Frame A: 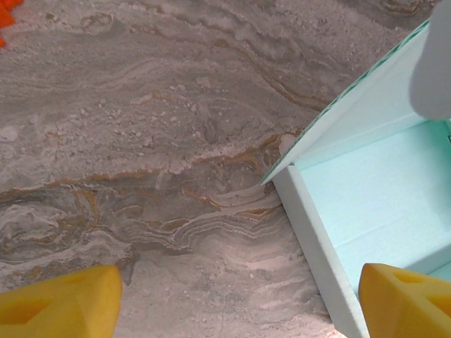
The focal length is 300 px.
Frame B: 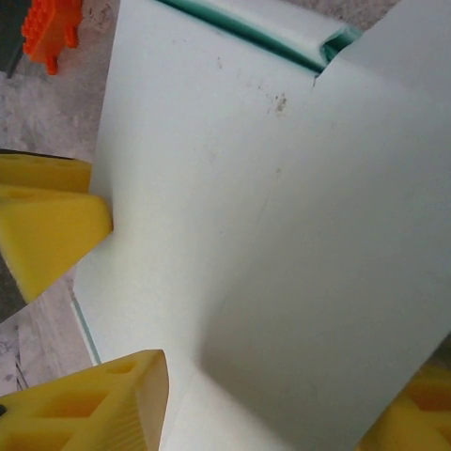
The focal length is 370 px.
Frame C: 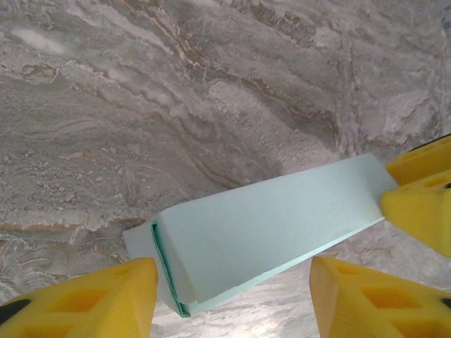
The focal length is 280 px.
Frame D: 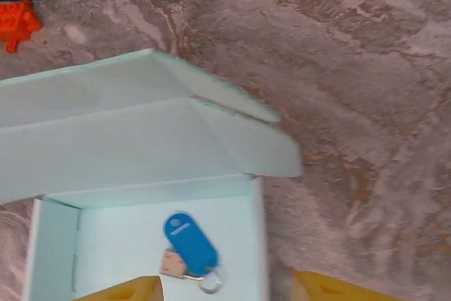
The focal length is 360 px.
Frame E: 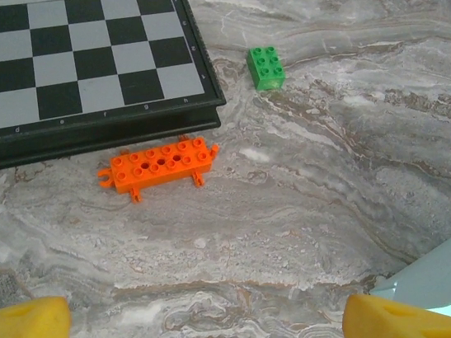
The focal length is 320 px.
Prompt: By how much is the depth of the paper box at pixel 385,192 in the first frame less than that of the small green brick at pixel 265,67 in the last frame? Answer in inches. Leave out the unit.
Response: 6.4

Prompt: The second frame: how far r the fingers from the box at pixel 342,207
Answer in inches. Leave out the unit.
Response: 2.0

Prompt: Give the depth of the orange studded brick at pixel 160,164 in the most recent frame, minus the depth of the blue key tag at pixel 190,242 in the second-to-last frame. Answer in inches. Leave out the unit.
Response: 2.9

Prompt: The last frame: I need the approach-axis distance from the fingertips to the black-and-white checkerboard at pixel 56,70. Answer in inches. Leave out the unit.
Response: 10.8

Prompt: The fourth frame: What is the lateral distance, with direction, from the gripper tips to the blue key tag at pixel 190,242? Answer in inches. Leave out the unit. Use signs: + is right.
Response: -0.9

